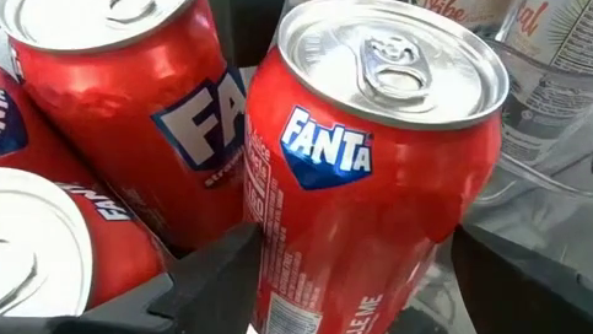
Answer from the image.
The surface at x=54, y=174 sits 11.4 centimetres from the camera.
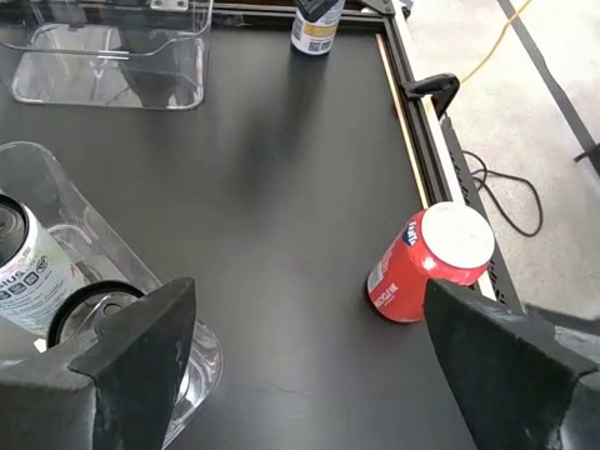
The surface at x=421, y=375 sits 37.4 centimetres from the camera.
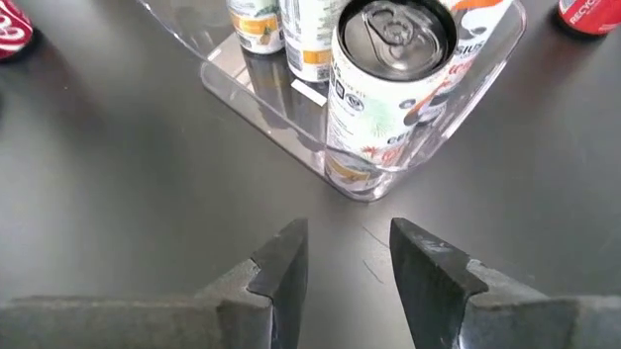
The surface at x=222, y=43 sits 35.0 centimetres from the camera.
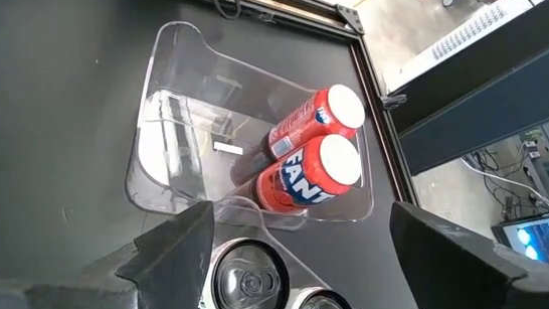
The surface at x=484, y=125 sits 138.4 centimetres from the camera.
